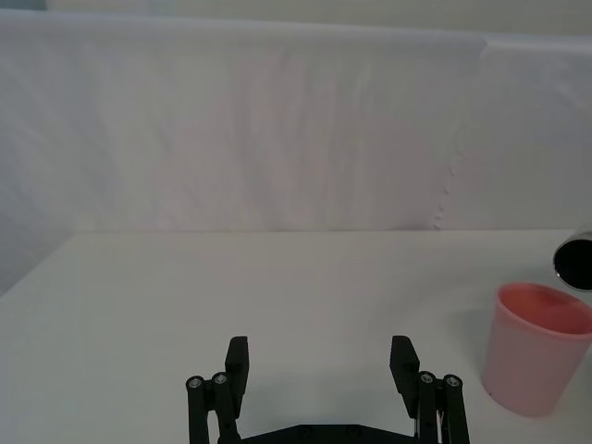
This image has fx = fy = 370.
> The surface at (280, 172) is further than the cup lid at (537, 347) by how much?
Options: 15.7 cm | 55.8 cm | 29.6 cm | 105.3 cm
29.6 cm
> Which one is closer to the lens, the surface at (239, 282) or the surface at (450, 152), in this image?
Options: the surface at (450, 152) | the surface at (239, 282)
the surface at (239, 282)
> how far away is the surface at (377, 202) from the camera in this shot
Options: 60.2 cm | 33.7 cm
60.2 cm
> What is the distance between the surface at (474, 331) and the cup lid at (537, 347), measured point to point?
Options: 28.0 cm | 13.1 cm
13.1 cm
> closer one? the surface at (395, 40) / the surface at (474, 331)
Options: the surface at (395, 40) | the surface at (474, 331)
the surface at (474, 331)
> Checking: how far is the surface at (395, 40) from the surface at (280, 172)?
Options: 12.0 cm | 100.0 cm | 24.3 cm | 49.3 cm
24.3 cm
> Any idea how far the surface at (450, 152) is from the surface at (239, 282)?
Options: 13.7 cm | 27.1 cm | 19.3 cm | 38.0 cm
38.0 cm
